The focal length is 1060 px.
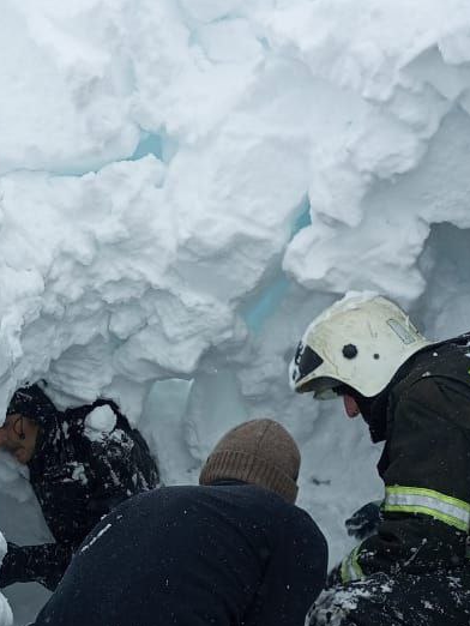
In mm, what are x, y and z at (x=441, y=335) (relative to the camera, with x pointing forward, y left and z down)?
(3746, -720, 83)

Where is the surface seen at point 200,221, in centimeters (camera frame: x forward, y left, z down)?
(331, 11, -28)

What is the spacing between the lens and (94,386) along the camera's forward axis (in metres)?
3.55

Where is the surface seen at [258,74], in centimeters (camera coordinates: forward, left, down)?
(346, -7, -74)

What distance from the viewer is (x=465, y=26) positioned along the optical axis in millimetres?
2998

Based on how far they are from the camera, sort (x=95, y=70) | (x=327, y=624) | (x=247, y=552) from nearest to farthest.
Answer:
(x=247, y=552) < (x=327, y=624) < (x=95, y=70)

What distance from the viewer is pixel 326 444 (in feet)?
12.7

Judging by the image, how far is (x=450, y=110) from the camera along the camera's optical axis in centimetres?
323

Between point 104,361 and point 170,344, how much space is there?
25cm

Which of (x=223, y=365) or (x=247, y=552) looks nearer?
(x=247, y=552)

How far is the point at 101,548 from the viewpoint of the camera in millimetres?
2314

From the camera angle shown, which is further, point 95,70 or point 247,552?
point 95,70

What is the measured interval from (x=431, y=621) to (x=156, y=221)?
1.47 metres

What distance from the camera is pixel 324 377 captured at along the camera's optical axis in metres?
3.06

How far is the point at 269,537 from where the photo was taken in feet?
7.55

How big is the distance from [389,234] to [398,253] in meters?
0.07

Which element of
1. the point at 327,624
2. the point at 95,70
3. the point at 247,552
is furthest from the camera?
the point at 95,70

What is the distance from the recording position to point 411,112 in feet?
10.4

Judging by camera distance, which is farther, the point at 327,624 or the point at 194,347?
the point at 194,347

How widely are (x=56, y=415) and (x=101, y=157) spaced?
2.78 feet

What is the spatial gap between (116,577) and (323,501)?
5.66ft

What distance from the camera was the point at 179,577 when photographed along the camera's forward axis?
7.19ft

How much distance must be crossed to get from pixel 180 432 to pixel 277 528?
5.29 ft
